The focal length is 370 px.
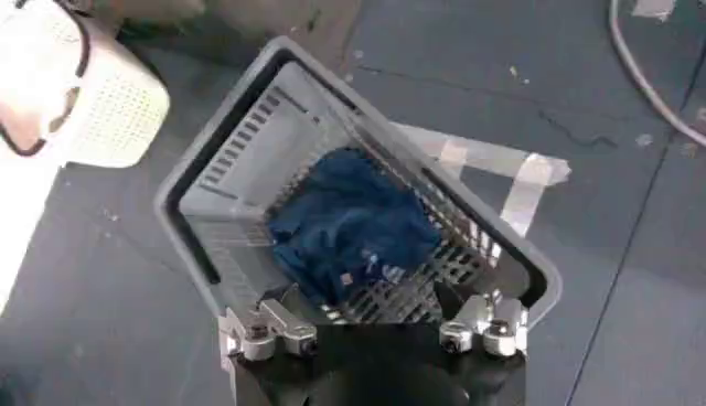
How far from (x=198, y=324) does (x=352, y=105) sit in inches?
19.27

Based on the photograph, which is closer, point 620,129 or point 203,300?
point 620,129

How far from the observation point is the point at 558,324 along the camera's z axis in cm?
41.2

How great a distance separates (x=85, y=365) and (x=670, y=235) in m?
1.00

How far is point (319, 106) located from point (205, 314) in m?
0.41

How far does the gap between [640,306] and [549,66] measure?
0.978 feet

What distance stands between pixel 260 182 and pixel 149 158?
14.24 inches

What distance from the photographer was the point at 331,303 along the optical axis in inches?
20.46

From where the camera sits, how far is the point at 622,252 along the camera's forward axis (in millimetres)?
398

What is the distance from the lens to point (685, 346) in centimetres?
36.5

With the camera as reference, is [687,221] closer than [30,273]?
Yes

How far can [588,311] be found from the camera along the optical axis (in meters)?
0.40

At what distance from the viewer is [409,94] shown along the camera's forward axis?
1.748ft

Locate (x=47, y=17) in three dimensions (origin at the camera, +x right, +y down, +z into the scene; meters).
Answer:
(-0.586, -0.365, 0.695)

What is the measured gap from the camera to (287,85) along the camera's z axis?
1.428ft

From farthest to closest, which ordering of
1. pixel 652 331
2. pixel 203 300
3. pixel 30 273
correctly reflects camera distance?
pixel 30 273, pixel 203 300, pixel 652 331

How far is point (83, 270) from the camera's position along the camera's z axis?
0.80 m

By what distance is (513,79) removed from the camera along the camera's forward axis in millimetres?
474

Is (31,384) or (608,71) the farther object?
(31,384)

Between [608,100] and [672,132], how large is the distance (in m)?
0.07

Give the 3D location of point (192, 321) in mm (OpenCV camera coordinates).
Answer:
(-284, 200, 638)

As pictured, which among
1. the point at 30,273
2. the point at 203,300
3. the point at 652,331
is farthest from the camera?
the point at 30,273

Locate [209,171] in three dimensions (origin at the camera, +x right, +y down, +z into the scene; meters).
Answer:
(-0.186, -0.046, 0.465)
